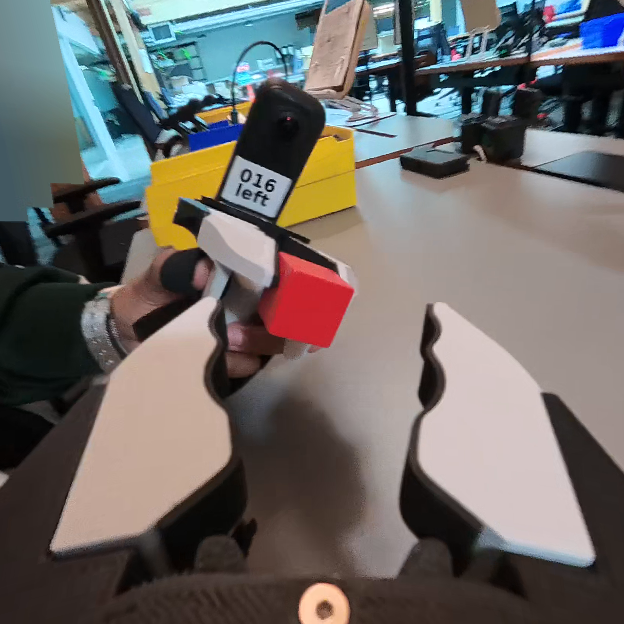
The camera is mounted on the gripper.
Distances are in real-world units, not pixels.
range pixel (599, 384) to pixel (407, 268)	21.1 cm.
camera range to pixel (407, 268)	41.5 cm.
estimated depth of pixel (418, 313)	34.3 cm.
